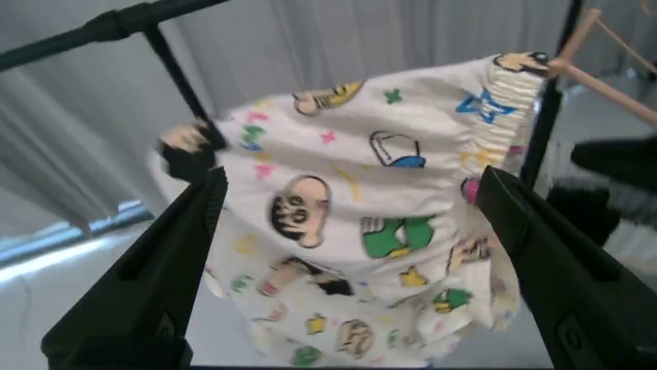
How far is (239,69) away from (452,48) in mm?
929

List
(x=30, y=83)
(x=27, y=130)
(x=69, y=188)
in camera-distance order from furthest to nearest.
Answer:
1. (x=69, y=188)
2. (x=27, y=130)
3. (x=30, y=83)

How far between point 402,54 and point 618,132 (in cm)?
104.8

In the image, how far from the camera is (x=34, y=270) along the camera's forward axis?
169.7 cm

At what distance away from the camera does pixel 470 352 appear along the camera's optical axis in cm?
108.1

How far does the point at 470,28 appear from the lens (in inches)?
56.80

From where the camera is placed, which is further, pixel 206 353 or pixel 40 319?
pixel 40 319

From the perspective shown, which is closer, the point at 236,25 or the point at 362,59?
the point at 236,25

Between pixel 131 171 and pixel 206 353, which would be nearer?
pixel 206 353

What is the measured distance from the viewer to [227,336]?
128.6 centimetres

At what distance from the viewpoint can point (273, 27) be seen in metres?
1.284

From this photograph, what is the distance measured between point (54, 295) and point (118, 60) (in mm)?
1179

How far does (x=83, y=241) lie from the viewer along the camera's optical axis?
1745 mm

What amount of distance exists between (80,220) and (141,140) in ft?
1.882

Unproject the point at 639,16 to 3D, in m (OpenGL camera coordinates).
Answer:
(1.501, 0.820, -1.605)

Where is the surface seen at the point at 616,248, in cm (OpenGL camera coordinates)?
(71.9, -15.3, -82.5)

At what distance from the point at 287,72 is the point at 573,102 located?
1.458 metres

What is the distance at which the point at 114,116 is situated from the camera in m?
1.348

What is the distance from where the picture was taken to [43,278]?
65.19 inches

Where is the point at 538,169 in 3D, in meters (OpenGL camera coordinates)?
(0.537, 0.045, -0.845)

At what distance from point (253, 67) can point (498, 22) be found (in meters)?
1.092

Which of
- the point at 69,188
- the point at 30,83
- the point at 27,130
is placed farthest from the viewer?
the point at 69,188

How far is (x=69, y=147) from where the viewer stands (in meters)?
1.384
